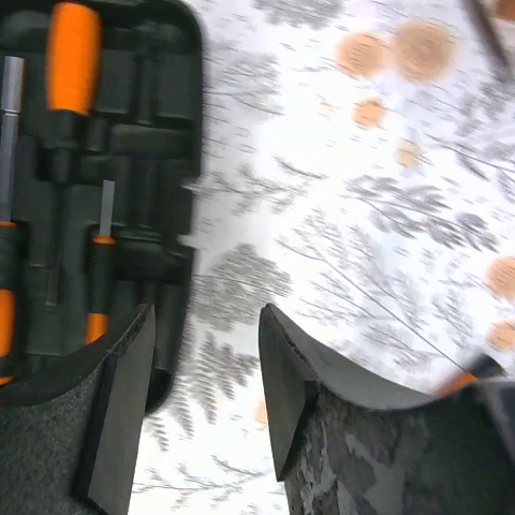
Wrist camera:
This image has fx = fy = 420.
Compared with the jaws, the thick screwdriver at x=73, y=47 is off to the left.
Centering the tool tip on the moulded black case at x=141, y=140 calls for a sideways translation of 42 millimetres to the left.
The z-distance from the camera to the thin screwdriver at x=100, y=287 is 252 millimetres.
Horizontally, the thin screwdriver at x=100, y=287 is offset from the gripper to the left.
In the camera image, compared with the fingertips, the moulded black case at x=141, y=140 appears higher.
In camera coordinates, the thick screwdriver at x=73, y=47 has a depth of 244 millimetres.
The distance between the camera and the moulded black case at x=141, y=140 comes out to 268 millimetres.
